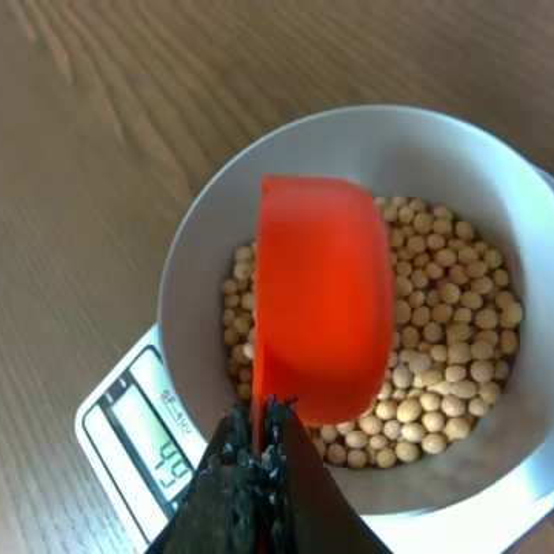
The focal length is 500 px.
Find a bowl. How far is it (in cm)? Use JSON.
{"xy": [405, 151], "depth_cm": 16.0}
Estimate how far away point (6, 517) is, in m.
0.257
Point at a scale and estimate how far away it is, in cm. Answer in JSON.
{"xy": [142, 439], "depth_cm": 22.3}
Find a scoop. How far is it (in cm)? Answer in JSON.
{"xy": [322, 262], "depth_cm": 10.4}
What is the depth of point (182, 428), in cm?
21.5
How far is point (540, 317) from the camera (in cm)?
14.2
